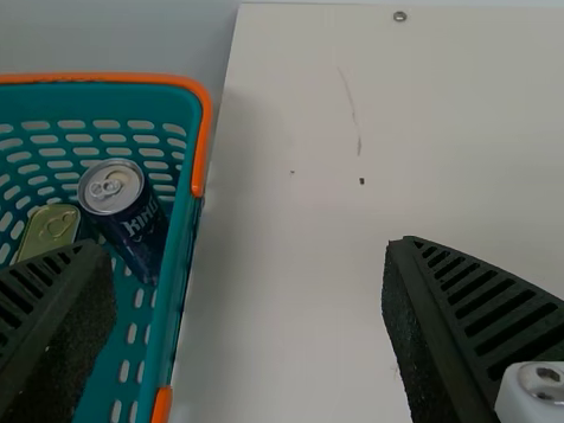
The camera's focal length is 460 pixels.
What's the depth of the surface at (x=354, y=62) in this frame? Give it in m. Answer in JSON. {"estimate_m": 0.448}
Camera distance of the surface at (x=313, y=11)? Give it in m. Answer in JSON. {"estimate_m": 0.486}
Which of the surface at (x=520, y=295) or the surface at (x=273, y=96) is the shorter distance from the camera? Answer in JSON. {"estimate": "surface at (x=520, y=295)"}
How much is the distance from the surface at (x=520, y=316) to the surface at (x=313, y=11)? Give it in m. Answer in JSON. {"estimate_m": 0.463}
How far would I have to move to get from the surface at (x=354, y=62) to the surface at (x=273, y=96) in a straight line? Give it in m. Answer in JSON. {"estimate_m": 0.089}
